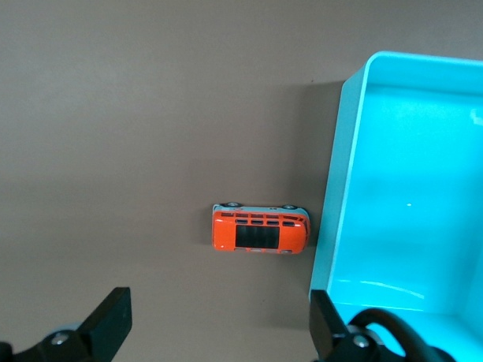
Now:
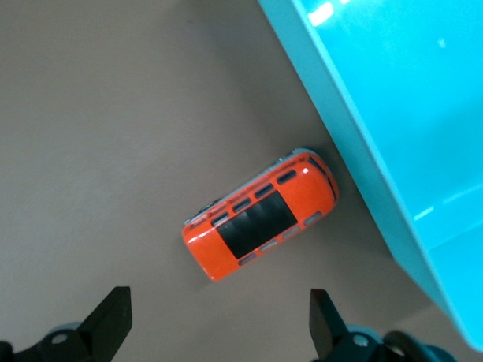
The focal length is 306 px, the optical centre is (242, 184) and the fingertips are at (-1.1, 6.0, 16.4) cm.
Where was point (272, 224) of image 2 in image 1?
[265, 241]
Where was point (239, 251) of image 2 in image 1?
[239, 243]
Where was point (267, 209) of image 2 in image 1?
[268, 233]
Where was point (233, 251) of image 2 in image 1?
[236, 241]
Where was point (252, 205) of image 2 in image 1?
[262, 226]
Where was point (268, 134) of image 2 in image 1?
[291, 188]
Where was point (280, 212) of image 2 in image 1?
[273, 238]
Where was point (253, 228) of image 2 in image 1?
[254, 237]
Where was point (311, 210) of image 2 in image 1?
[288, 247]
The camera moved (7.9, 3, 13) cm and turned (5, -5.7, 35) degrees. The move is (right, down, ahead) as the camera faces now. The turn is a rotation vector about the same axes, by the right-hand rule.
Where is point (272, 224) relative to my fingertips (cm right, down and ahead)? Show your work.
Same point in image 1: (265, 241)
Lens distortion: small
Corrected for the turn = (265, 241) rotated by (-5, 5.7, -35) degrees = (333, 235)
Disparity in x = 333 - 272 = 61 px
Pixels from centre = 333 - 242 = 91 px
Depth = (focal length * move right - pixels from centre * move ahead) / disparity = (306 * 7.9 - 91 * 13) / 61 = (2417.4 - 1183) / 61 = 1234.4 / 61 = 20.2 cm
Right of the camera = (x - centre x) * depth / focal length = (272 - 242) * 20.2 / 306 = 2.0 cm
Down from the camera = (y - centre y) * depth / focal length = (224 - 184) * 20.2 / 306 = 2.6 cm
From the fingertips = (right, down, depth) - fingertips = (2.0, 2.6, 20.2) - (-1.1, 6.0, 16.4) = (3.1, -3.4, 3.8) cm
Between the fingers? no
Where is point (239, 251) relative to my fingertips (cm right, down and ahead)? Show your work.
Same point in image 1: (239, 243)
Lens distortion: small
Corrected for the turn = (239, 243) rotated by (-5, 5.7, -35) degrees = (311, 252)
Disparity in x = 311 - 239 = 72 px
Pixels from centre = 311 - 242 = 69 px
Depth = (focal length * move right - pixels from centre * move ahead) / disparity = (306 * 7.9 - 69 * 13) / 72 = (2417.4 - 897) / 72 = 1520.4 / 72 = 21.1 cm
Right of the camera = (x - centre x) * depth / focal length = (239 - 242) * 21.1 / 306 = -0.2 cm
Down from the camera = (y - centre y) * depth / focal length = (251 - 184) * 21.1 / 306 = 4.6 cm
From the fingertips = (right, down, depth) - fingertips = (-0.2, 4.6, 21.1) - (-1.1, 6.0, 16.4) = (0.9, -1.4, 4.7) cm
Between the fingers? no
